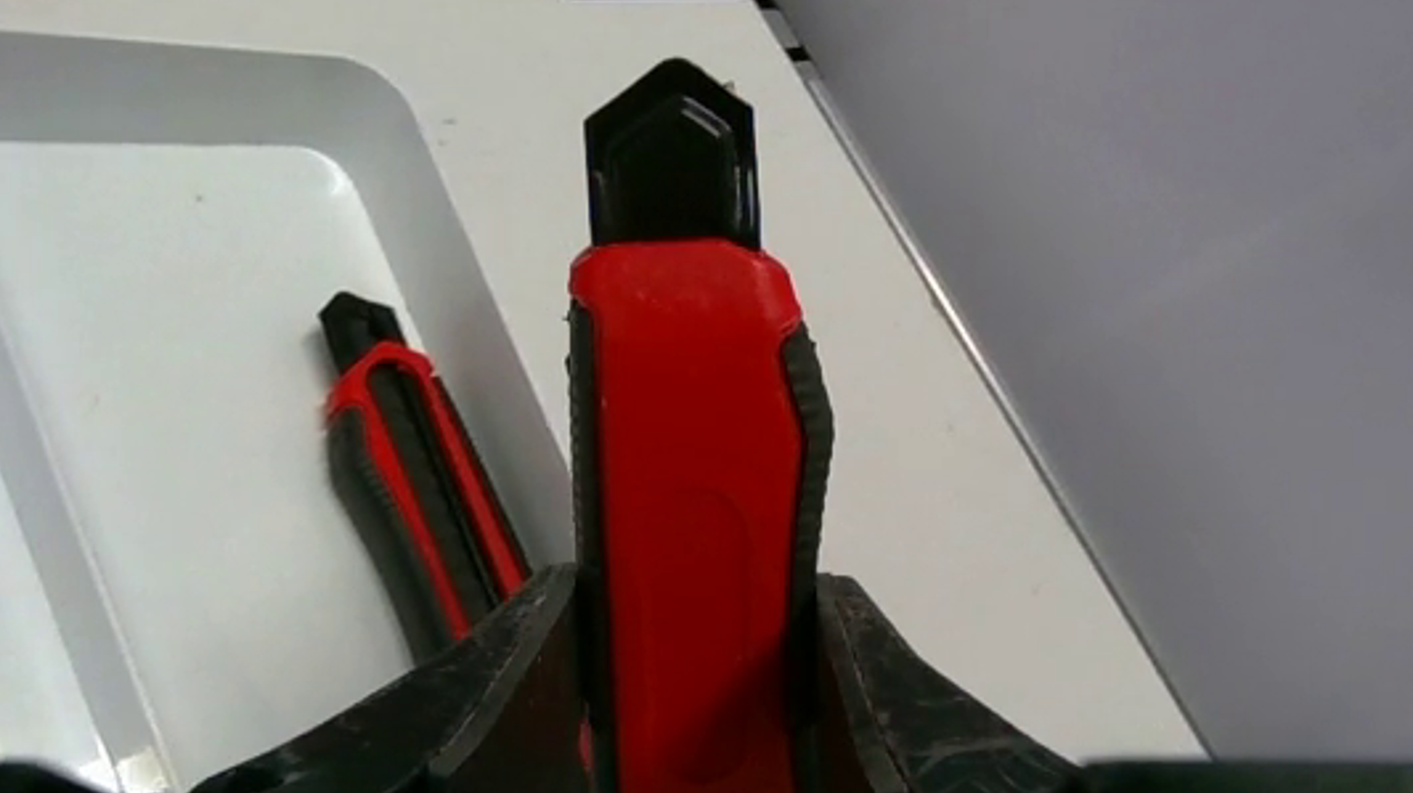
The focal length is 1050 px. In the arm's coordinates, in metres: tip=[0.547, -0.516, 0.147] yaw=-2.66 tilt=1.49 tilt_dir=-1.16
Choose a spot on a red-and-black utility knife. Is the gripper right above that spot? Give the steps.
Red-and-black utility knife: at (685, 499)
Spot straight below the gripper: (701, 596)
Error right in the image: about -0.017 m
Error up in the image: about -0.001 m
Image right, in the arm's axes = (cos(yaw), sin(yaw)) = (cos(-2.66), sin(-2.66)) = (-0.886, -0.463)
Image up, in the arm's axes = (-sin(yaw), cos(yaw)) = (0.463, -0.886)
Move = error right * image right + error up * image up = -0.017 * (-0.886, -0.463) + (-0.001) * (0.463, -0.886) = (0.015, 0.009) m
Target = tip + move = (0.547, -0.516) + (0.015, 0.009) = (0.562, -0.507) m
Length of the move = sqrt(0.015^2 + 0.009^2) = 0.017 m
Lined up (within 0.02 m)? 0.017 < 0.02, so yes
